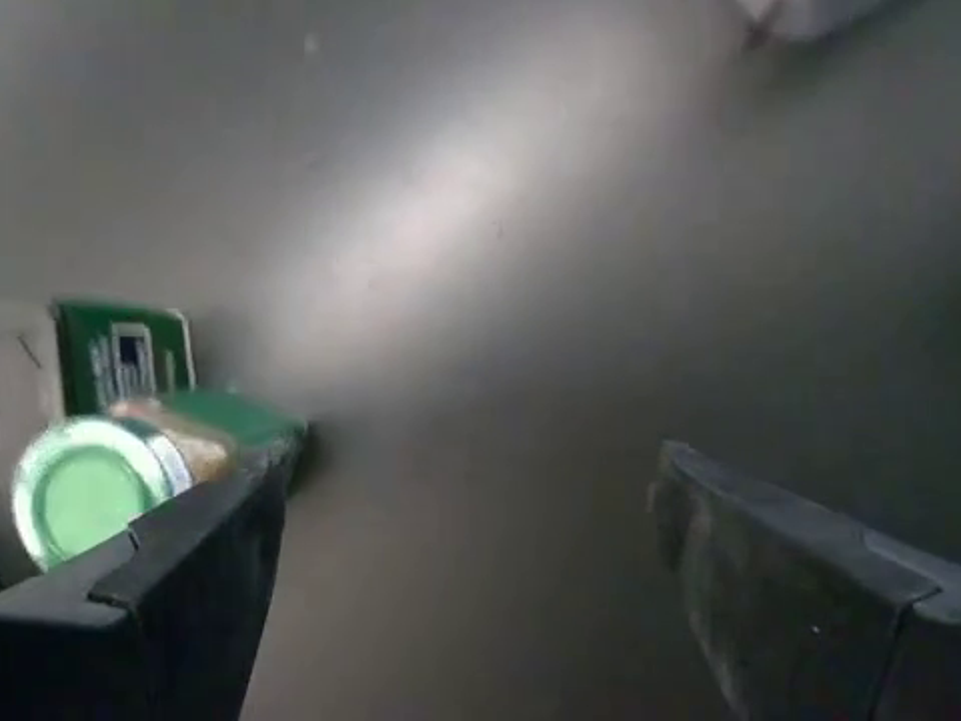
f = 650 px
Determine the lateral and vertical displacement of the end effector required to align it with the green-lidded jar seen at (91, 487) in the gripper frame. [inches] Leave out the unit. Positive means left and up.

[3.9, -1.5]

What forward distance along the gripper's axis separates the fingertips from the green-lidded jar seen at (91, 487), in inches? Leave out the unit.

2.4

